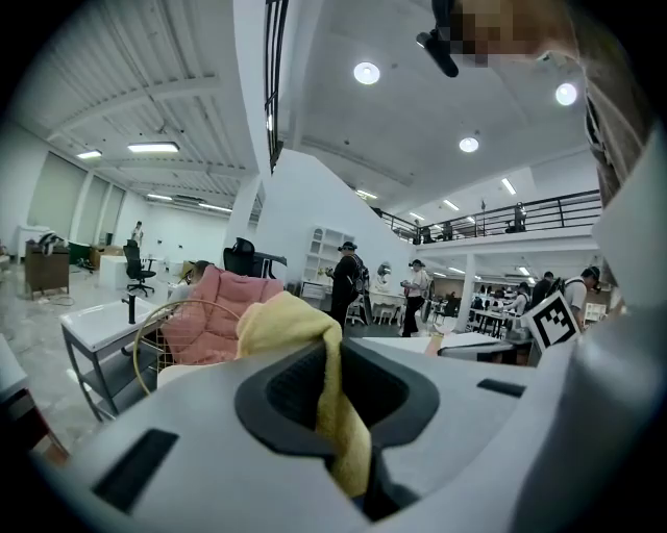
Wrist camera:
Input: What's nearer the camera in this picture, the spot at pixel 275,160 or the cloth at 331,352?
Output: The cloth at 331,352.
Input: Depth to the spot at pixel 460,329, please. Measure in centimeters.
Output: Approx. 378.4 centimeters.
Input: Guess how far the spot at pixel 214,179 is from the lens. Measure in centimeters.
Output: Approx. 283.4 centimeters.
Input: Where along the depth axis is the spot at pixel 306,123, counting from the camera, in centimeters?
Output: Approx. 446.2 centimeters.
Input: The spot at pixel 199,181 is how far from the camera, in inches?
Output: Approx. 114.9 inches.
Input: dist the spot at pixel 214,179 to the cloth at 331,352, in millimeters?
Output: Approx. 4310 millimeters.
